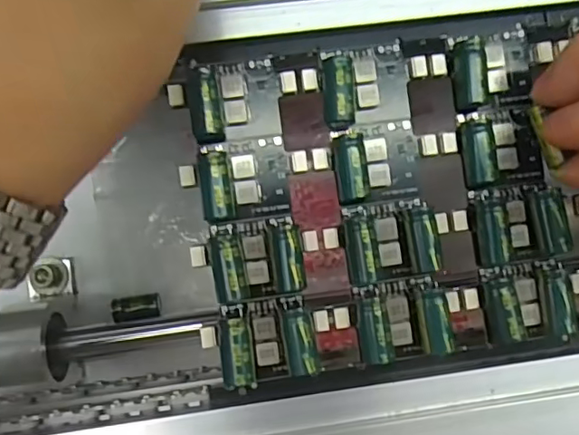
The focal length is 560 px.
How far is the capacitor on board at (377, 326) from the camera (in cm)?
17.4
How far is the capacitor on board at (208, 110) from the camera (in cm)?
17.3
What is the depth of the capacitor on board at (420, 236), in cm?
17.7
